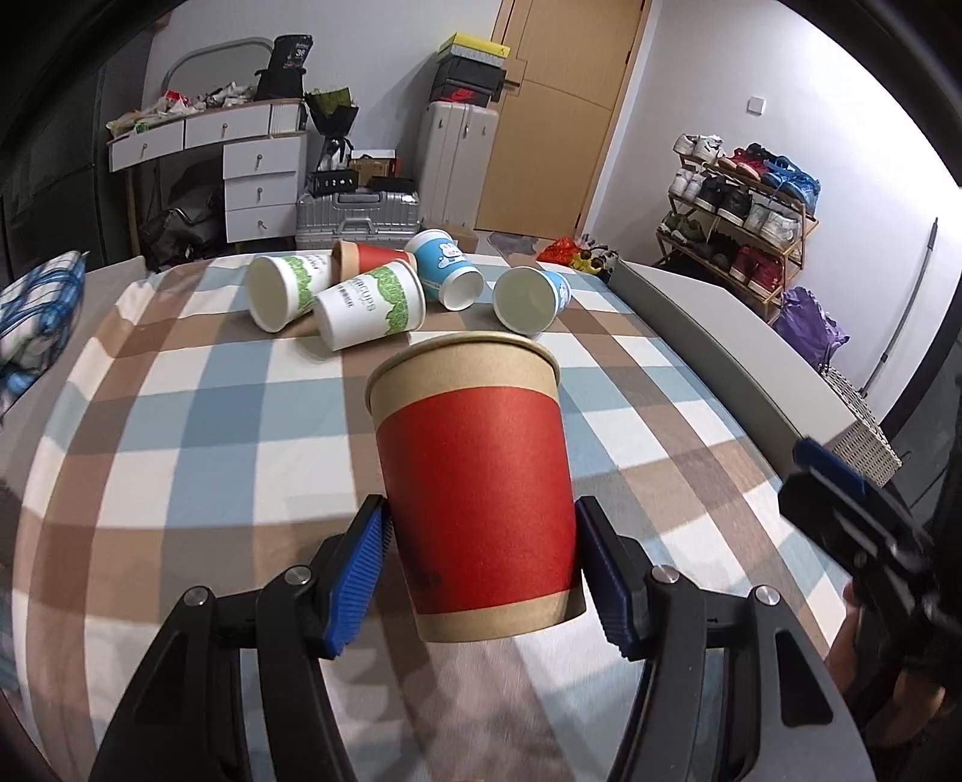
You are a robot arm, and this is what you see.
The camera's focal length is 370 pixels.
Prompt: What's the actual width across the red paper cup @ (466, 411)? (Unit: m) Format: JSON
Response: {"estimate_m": 0.053}

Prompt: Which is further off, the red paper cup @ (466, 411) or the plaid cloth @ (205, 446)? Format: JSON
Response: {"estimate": "plaid cloth"}

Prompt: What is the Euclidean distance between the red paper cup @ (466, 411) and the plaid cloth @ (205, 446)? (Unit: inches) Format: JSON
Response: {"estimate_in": 8.2}

